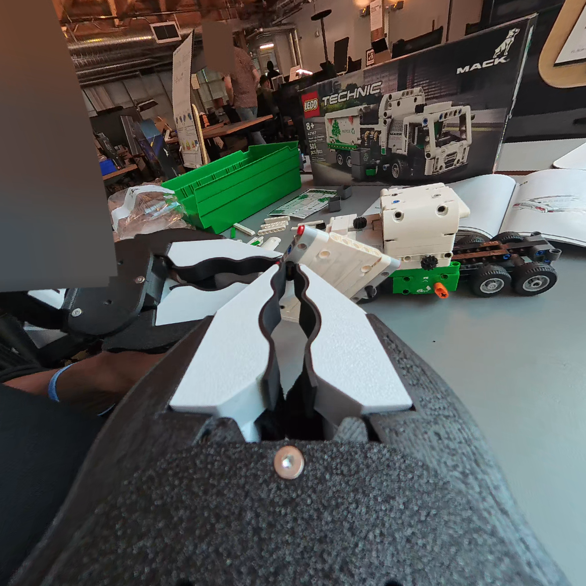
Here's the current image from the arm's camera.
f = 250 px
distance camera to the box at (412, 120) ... 41.2 cm
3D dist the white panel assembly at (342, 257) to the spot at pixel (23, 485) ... 25.2 cm
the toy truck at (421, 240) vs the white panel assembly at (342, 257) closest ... the white panel assembly
